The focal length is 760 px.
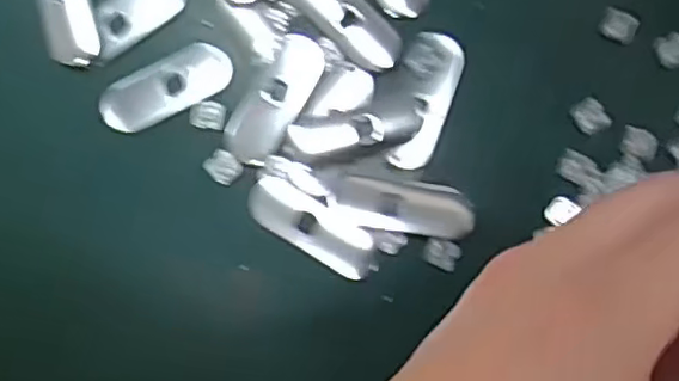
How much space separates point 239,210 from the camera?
281 millimetres

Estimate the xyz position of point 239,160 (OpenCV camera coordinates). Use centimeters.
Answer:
(-3.7, -1.1, 28.3)

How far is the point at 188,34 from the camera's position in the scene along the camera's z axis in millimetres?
288

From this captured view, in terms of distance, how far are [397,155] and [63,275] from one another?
13.4 centimetres

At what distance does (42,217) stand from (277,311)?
0.098m

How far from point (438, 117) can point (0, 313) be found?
0.593 ft

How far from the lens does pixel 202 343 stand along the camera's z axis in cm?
27.9

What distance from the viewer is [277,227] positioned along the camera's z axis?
27.9cm

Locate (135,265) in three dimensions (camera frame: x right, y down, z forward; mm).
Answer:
(-77, 29, 284)

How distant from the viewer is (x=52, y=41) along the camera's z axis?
28.8 cm

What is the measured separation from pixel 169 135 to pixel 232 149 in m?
0.025

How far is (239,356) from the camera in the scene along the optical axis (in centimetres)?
27.7

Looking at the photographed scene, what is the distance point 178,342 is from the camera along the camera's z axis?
0.280 metres

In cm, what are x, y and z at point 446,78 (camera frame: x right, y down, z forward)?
(3.9, -4.1, 27.8)

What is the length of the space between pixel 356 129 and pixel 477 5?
293 millimetres

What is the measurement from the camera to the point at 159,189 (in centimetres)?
28.5

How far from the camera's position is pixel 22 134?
0.952 ft

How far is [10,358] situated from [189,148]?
0.343 feet
